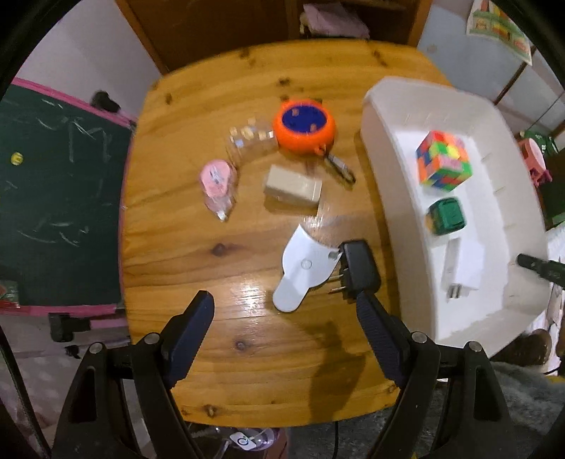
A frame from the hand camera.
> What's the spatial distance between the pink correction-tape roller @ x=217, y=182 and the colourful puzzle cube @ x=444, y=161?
26.2 cm
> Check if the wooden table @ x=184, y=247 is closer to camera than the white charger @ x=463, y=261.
nope
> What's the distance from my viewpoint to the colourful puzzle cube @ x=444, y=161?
18.1 cm
